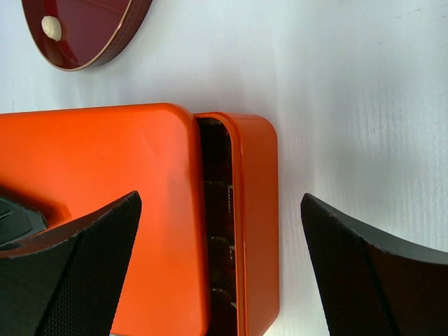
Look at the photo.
Input: relative to the camera, is the red plate at (99, 27) farther or closer than the orange box at (68, 161)?
Output: farther
Input: If the red plate at (99, 27) were slid to the orange box at (68, 161), which way would it move in the image, down or up?
Output: down
Input: Would the red plate at (99, 27) need to be nudged right or left to be horizontally centred in the image?
Output: right
Input: To back off from the orange box at (68, 161), should the gripper slide right or left?
Output: right
